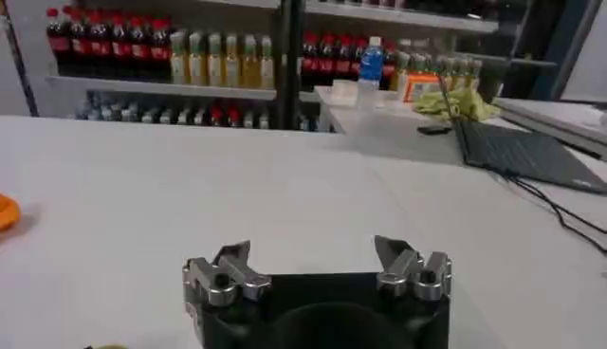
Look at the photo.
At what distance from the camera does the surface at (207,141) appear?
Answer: 608 millimeters.
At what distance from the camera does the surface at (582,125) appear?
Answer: 1049 millimeters.
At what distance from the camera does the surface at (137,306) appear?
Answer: 259 millimeters.
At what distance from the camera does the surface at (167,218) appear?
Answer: 374 millimeters.
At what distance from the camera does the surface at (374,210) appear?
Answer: 437 millimeters.
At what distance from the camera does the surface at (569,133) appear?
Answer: 1058 millimeters.
